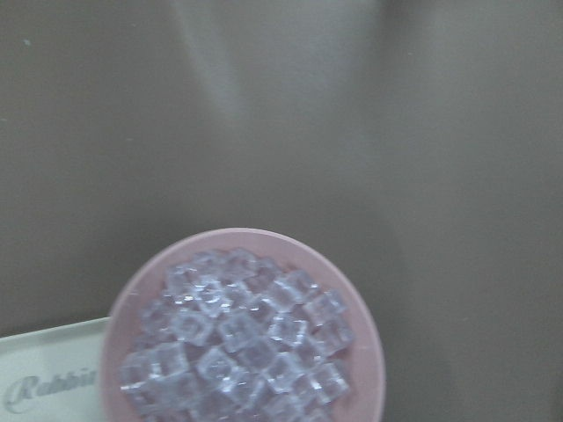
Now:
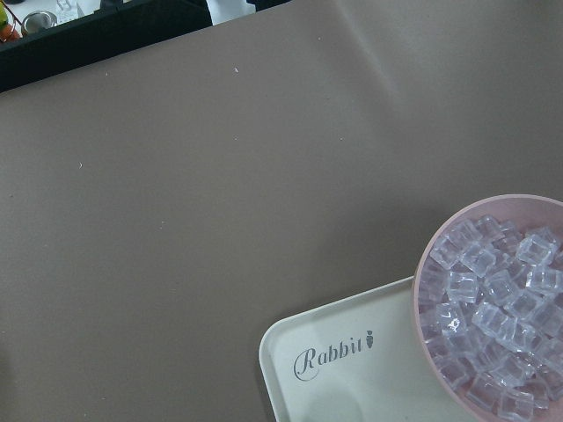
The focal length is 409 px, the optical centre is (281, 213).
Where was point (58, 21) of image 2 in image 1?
out of view
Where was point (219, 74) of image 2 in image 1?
[9, 43]
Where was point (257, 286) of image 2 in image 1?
out of view
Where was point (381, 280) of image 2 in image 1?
hidden
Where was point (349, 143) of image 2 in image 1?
[142, 145]
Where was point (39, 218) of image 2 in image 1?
out of view
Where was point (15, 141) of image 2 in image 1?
out of view
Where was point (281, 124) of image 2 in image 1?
[68, 111]
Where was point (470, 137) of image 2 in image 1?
[279, 157]
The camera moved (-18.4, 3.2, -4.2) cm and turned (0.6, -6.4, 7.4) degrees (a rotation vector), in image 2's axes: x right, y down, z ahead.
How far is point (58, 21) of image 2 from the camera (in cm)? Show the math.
Match in image 1: out of view, so can't triangulate
Depth by eye ≈ 59.6 cm
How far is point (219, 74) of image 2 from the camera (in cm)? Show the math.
Match in image 1: (9, 43)
Lens distortion: small
Without the rotation = (9, 43) rotated by (-0.6, 6.4, -7.4) degrees = (54, 90)
Parallax in x = 54 - 219 = -165 px
Pixels from centre = 54 - 281 = -227 px
Depth = (focal length * move right - pixels from centre * move ahead) / parallax = (409 * (-18.4) - (-227) * (-4.2)) / (-165) = (-7525.6 - 953.4) / (-165) = -8479 / (-165) = 51.4 cm
